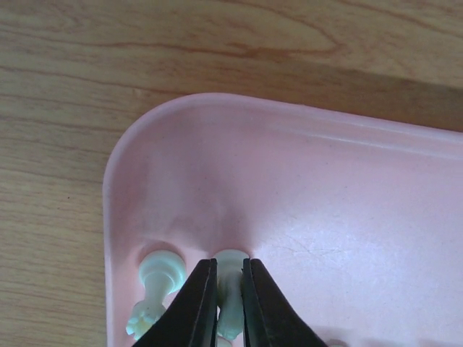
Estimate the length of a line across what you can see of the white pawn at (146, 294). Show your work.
Physical span: about 2.8 cm
Edges: (125, 326), (176, 253)
Span in the image = sqrt((176 - 125)^2 + (326 - 253)^2) = 89 px
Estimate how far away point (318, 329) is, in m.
0.119
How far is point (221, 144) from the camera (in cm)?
8.9
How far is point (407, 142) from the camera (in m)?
0.085
